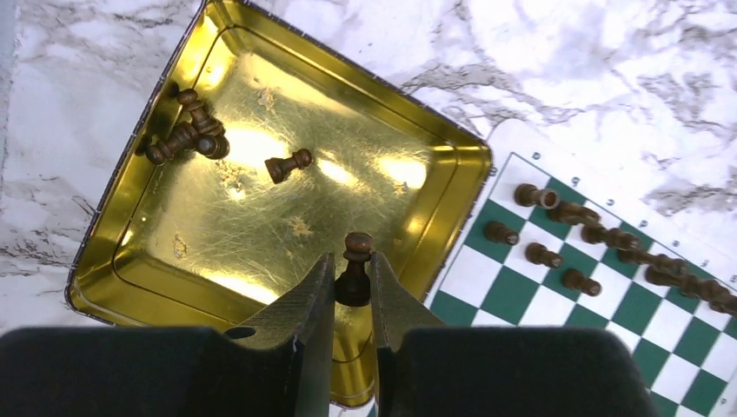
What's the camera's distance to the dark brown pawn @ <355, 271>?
14 centimeters
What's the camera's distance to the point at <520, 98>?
26 centimeters
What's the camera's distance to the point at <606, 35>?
27 centimeters
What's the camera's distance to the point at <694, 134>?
30 centimeters
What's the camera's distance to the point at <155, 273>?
22 centimeters
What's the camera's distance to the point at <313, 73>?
23 centimeters
